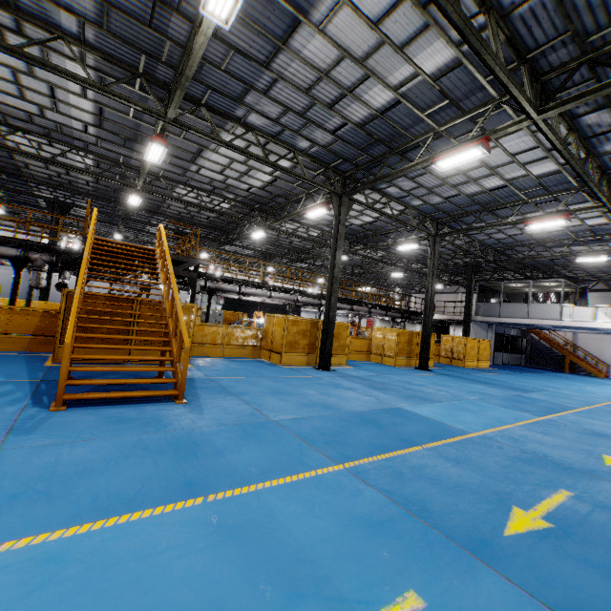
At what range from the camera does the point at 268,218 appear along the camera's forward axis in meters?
20.1

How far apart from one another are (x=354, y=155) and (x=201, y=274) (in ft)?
33.0

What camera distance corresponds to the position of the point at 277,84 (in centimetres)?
938

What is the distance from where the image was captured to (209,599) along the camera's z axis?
2.19 m

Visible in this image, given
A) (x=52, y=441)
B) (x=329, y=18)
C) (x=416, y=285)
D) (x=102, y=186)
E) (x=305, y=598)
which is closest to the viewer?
(x=305, y=598)

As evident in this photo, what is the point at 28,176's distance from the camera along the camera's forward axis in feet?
62.8

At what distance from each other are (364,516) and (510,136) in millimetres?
12640

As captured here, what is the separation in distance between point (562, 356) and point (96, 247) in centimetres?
3954

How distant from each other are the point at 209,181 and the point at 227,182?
3.48ft

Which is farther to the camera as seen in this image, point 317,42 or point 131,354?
point 131,354

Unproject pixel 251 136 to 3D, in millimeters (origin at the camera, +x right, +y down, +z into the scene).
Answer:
(-2168, -6774, 12281)

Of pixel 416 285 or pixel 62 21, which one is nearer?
pixel 62 21

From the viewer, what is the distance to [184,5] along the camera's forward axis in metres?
7.25

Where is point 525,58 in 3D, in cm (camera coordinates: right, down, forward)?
(536, -601, 745)

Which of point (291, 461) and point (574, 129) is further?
point (574, 129)

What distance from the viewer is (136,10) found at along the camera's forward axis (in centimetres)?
750

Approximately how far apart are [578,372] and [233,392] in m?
36.1

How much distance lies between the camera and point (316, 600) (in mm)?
2281

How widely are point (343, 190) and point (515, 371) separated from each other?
20.4 meters

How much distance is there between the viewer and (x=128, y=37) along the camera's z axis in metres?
8.30

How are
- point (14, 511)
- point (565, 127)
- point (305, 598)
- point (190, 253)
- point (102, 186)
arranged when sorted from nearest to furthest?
point (305, 598) < point (14, 511) < point (565, 127) < point (190, 253) < point (102, 186)

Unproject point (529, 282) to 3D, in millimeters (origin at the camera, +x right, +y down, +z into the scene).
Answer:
(17645, -1843, 24078)

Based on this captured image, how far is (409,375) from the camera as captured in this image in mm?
14969
